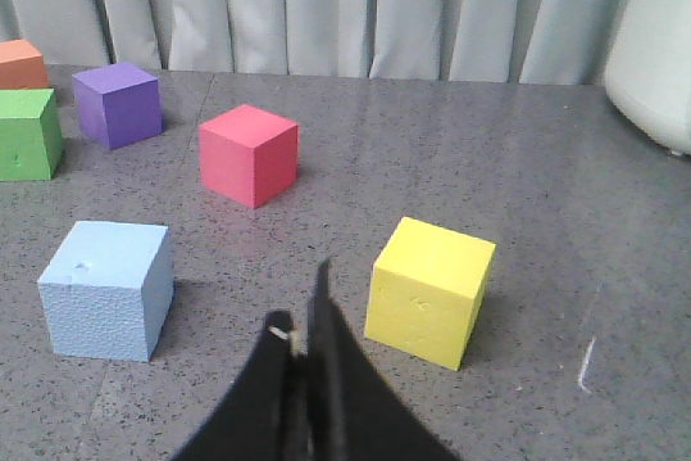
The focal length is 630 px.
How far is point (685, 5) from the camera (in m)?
0.573
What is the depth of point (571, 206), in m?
0.554
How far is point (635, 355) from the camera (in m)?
0.406
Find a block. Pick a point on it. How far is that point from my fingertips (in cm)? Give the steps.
Where the fingertips would meet: at (309, 356), depth ≈ 11.7 cm
Block: at (430, 275), depth ≈ 37.3 cm
Forward = object depth − fingertip depth = 37.3 − 11.7 = 25.6 cm
Right of the fingertips ≈ 7.8 cm
Down from the fingertips ≈ 2.3 cm
Straight-line distance = √(forward² + right² + down²) = √(25.6² + 7.8² + 2.3²) = 26.9 cm
